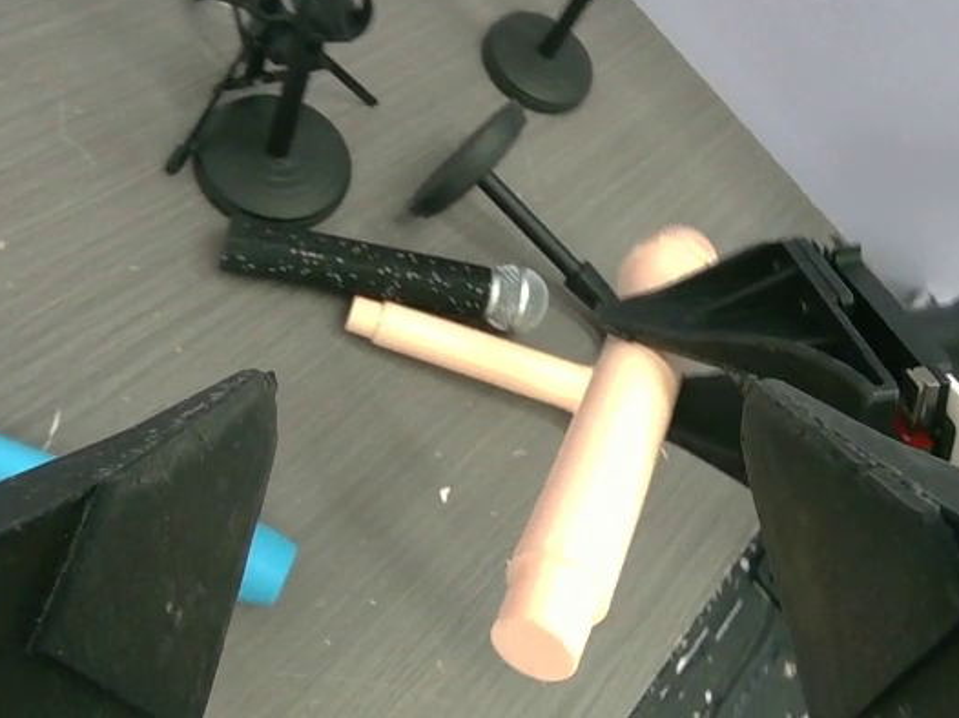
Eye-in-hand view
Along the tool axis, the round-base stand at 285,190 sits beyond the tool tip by 33 centimetres.
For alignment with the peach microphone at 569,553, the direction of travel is right.
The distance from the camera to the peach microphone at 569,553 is 22 centimetres.
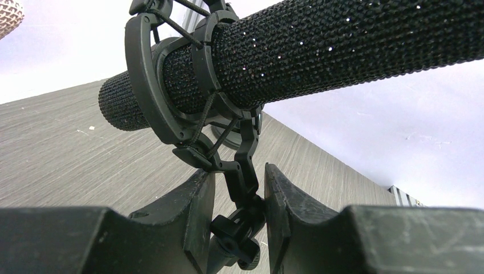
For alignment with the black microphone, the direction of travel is right.
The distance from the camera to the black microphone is 9 centimetres.
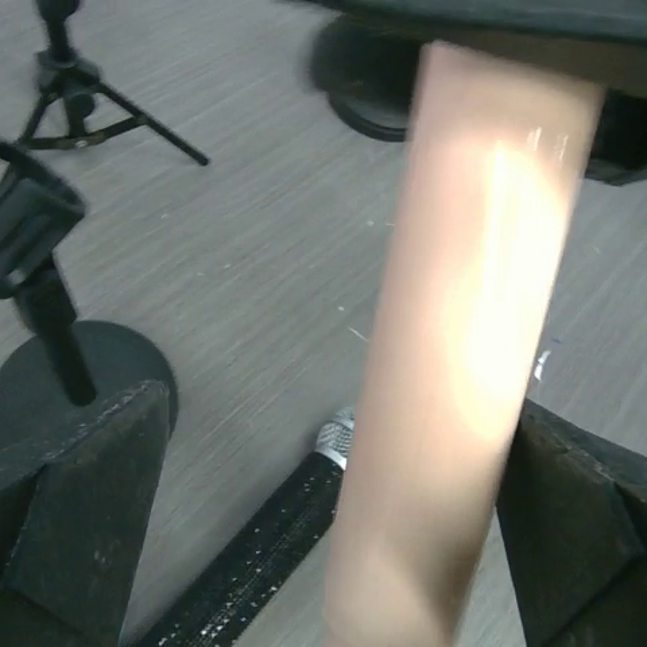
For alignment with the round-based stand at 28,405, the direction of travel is left.
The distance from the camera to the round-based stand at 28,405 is 35 centimetres.
